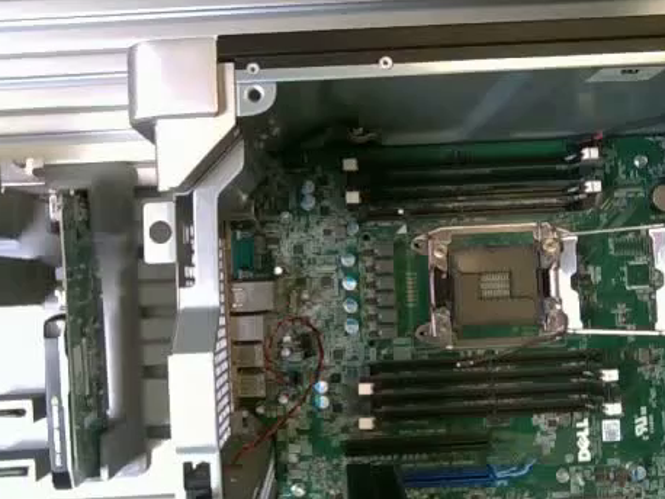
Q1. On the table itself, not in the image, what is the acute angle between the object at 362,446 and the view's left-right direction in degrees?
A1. 2

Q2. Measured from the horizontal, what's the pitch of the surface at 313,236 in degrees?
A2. 1

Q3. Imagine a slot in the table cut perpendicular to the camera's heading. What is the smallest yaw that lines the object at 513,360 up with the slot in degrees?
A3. 3

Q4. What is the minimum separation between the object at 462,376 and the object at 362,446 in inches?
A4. 1.1

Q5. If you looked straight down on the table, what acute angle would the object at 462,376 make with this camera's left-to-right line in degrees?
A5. 3

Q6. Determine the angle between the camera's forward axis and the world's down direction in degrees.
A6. 4

